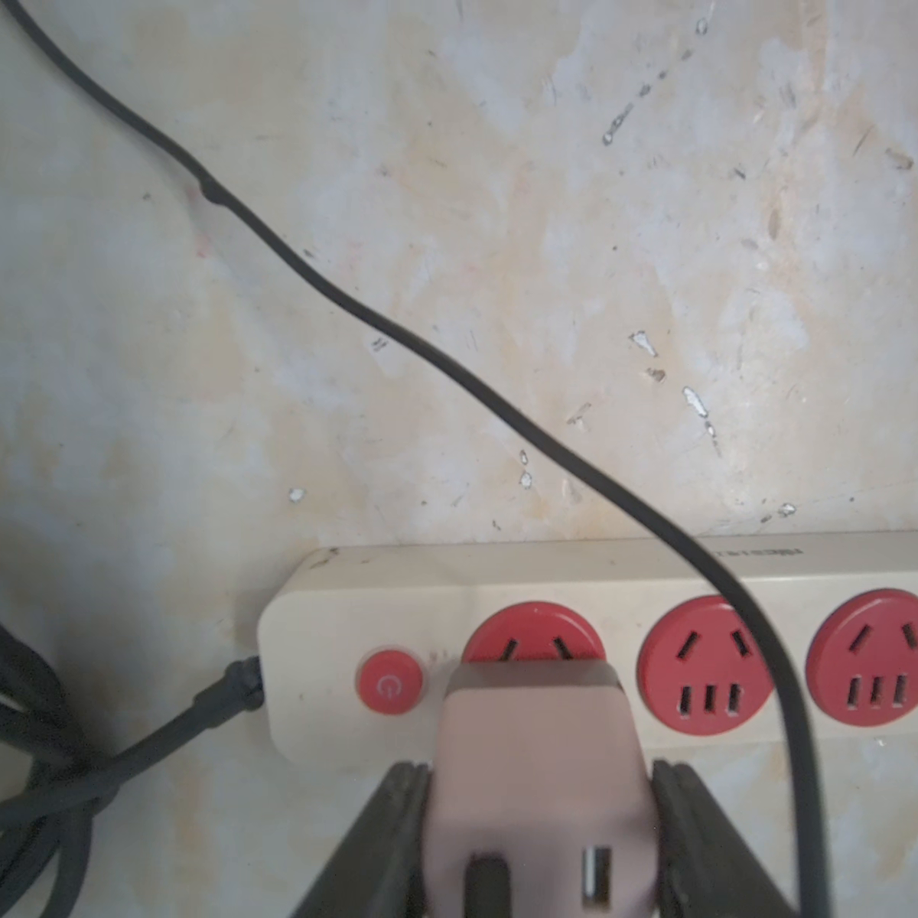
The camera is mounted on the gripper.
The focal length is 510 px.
A bar sliding in from the right side of the image would reach which one last, the dusty-pink USB adapter @ (528, 731) or the red button @ (389, 683)?
=> the red button
Filling the blank in 'the power strip @ (806, 567) is to the ___ of the dusty-pink USB adapter @ (528, 731)', which word makes it true, right or left?
=> right
Approaching the power strip @ (806, 567) to sweep it over to the red button @ (389, 683): come at it from the left or right, in camera terms?
=> right
If the image were displayed upside down on a monitor, which of the dusty-pink USB adapter @ (528, 731) or the power strip @ (806, 567) would a viewer see further down the screen?
=> the power strip
